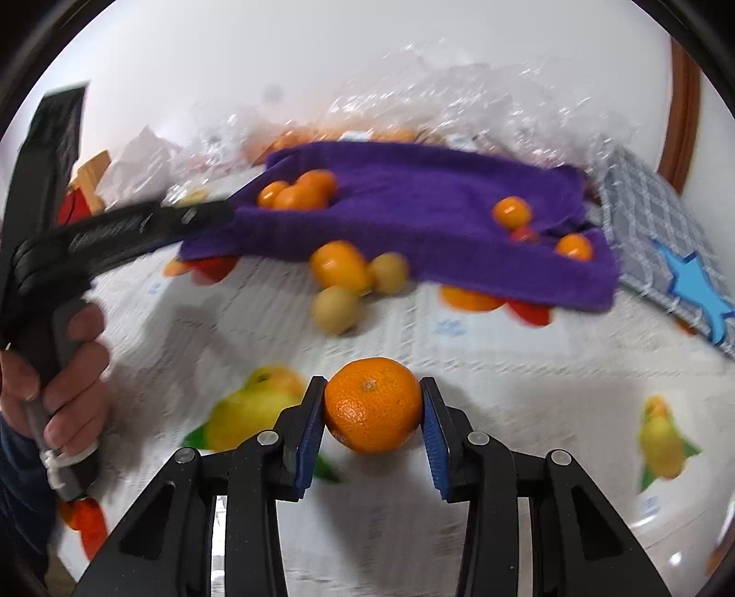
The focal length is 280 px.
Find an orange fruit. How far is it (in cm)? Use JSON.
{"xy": [340, 267], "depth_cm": 16.8}
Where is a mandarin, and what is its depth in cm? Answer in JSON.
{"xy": [373, 404], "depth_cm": 9.6}
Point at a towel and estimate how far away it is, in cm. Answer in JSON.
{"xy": [427, 202], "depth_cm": 26.0}
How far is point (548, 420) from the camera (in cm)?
12.0
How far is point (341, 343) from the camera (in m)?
0.16
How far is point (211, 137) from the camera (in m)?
0.34
